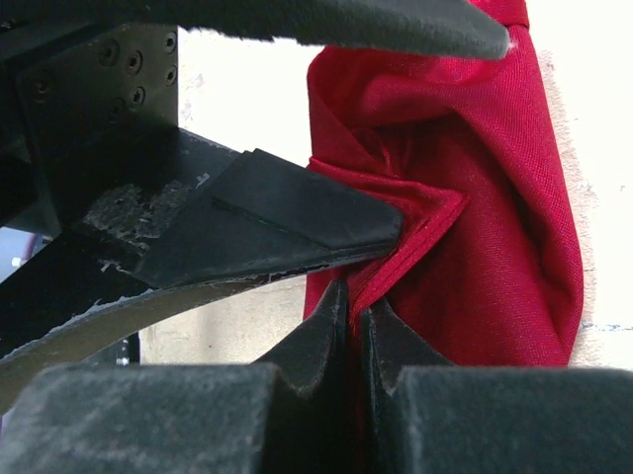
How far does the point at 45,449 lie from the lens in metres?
0.032

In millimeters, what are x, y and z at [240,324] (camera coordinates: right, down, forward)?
(-34, 40, 200)

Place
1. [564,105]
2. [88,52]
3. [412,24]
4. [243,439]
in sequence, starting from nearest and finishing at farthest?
1. [243,439]
2. [412,24]
3. [88,52]
4. [564,105]

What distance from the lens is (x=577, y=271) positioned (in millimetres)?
105

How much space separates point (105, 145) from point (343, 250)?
2.64 inches

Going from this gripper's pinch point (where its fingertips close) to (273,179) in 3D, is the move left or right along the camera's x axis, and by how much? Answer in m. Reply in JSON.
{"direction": "left", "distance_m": 0.026}

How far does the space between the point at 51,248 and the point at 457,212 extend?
0.105 metres

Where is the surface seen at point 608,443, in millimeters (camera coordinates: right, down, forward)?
(21, 15, 28)

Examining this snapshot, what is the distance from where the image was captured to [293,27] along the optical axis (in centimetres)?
6.5

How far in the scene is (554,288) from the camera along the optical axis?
0.109 metres

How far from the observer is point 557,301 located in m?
0.108

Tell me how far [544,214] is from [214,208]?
0.090 meters

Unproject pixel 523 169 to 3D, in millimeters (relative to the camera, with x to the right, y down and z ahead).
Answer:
(56, -18, 111)

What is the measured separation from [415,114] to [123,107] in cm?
8.1

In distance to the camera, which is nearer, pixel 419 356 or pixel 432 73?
pixel 419 356

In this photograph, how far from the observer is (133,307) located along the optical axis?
103mm

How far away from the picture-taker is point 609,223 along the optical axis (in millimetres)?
107

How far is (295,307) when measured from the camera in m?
0.179

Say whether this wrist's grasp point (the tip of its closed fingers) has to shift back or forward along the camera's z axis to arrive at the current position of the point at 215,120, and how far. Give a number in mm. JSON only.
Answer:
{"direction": "forward", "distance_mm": 116}

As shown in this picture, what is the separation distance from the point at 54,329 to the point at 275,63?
0.184 m

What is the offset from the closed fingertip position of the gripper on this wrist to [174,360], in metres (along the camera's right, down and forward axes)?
(-0.086, 0.047, 0.080)

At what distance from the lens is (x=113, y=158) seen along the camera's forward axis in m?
0.119

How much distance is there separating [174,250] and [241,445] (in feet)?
0.279

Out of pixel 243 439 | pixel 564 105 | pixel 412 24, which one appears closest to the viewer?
pixel 243 439

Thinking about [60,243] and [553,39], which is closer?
[60,243]

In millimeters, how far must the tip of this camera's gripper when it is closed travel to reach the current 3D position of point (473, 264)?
45

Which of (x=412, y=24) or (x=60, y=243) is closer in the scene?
(x=412, y=24)
